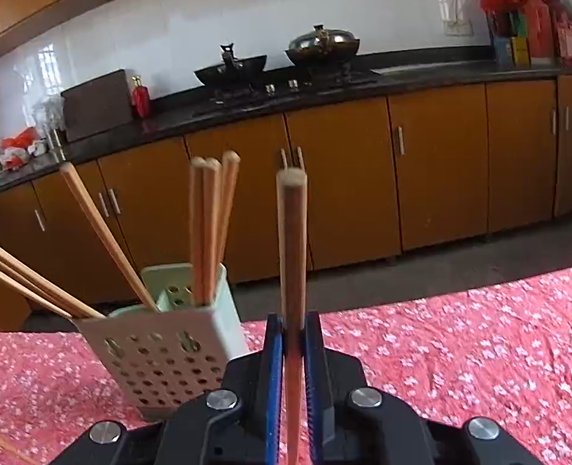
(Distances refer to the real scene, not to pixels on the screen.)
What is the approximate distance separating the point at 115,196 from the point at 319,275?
0.941 metres

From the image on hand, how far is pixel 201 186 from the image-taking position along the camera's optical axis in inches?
7.28

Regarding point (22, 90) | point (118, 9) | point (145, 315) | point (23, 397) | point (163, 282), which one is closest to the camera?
point (145, 315)

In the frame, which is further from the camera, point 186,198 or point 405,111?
point 186,198

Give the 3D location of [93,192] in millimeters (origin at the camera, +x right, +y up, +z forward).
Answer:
(-804, 167, 1426)

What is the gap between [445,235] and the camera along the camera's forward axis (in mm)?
1548

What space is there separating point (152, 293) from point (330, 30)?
4.582 ft

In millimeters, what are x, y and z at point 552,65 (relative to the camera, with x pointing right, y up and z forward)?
(1212, 760, 1281)

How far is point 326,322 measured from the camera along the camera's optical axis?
437 mm

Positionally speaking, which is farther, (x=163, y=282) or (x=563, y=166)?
(x=563, y=166)

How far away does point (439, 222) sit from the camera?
151.6 centimetres

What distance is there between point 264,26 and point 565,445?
6.293 ft

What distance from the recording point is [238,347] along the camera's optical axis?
1.020 ft

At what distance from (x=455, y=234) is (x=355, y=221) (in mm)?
468

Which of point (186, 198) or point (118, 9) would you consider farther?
point (118, 9)

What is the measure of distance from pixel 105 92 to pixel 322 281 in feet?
4.810

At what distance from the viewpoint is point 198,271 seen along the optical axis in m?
0.234

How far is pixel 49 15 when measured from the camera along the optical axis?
137.3 cm

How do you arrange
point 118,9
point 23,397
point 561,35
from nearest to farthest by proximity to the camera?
point 23,397
point 561,35
point 118,9

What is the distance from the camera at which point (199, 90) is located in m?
1.803

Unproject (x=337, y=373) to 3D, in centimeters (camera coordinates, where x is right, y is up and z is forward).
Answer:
(1.3, -3.6, 9.3)

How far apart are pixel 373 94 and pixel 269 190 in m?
0.535

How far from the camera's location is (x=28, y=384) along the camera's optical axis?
398 millimetres
